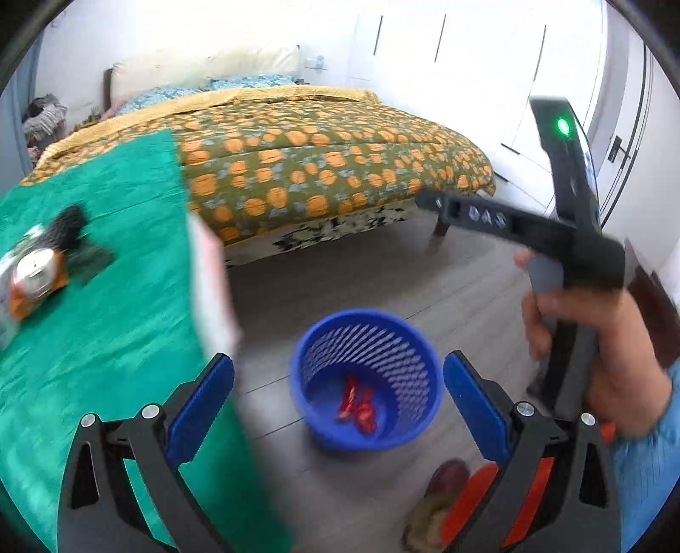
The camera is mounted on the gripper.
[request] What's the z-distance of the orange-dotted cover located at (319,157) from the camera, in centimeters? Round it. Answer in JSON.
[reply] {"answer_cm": 54}
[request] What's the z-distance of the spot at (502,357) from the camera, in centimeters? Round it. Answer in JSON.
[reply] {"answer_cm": 75}
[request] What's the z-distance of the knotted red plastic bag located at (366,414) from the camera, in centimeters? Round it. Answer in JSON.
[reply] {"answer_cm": 56}
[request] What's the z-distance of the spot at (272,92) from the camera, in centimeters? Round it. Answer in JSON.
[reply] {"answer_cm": 98}
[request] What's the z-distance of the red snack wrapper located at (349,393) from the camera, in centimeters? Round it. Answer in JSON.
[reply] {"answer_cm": 59}
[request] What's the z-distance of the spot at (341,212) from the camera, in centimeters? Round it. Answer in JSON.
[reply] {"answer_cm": 58}
